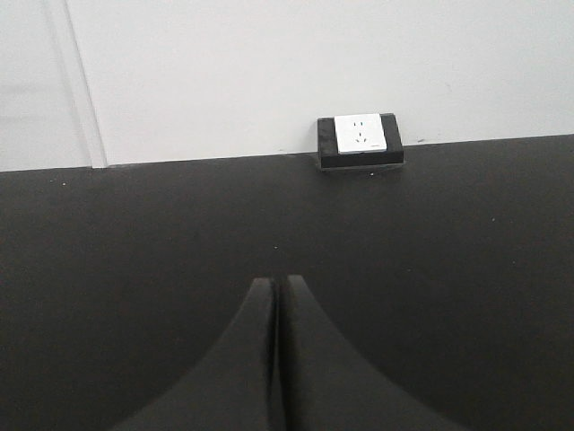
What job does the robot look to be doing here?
Unclear, possibly approaching the power outlet
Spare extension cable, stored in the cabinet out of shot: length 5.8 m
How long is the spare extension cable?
The spare extension cable is 5.8 m long.
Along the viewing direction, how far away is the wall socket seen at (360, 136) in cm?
Measured from the camera, the wall socket seen at (360, 136) is 79.5 centimetres away.
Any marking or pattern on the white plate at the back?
Small dark slots, like outlet holes
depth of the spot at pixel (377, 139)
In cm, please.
The distance from the camera to the spot at pixel (377, 139) comes out to 79.0 centimetres.
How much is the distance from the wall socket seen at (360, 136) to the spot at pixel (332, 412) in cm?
Taking depth into account, the wall socket seen at (360, 136) and the spot at pixel (332, 412) are 76.1 centimetres apart.
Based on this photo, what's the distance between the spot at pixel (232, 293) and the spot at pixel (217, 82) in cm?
The straight-line distance between the spot at pixel (232, 293) and the spot at pixel (217, 82) is 45.8 centimetres.
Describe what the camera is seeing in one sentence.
A mostly bare black surface runs up to a white wall, with a white-faced power outlet in a black housing at the back and dark gripper fingers at the bottom of the frame.
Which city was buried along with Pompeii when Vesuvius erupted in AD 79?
Herculaneum was also buried by that eruption.
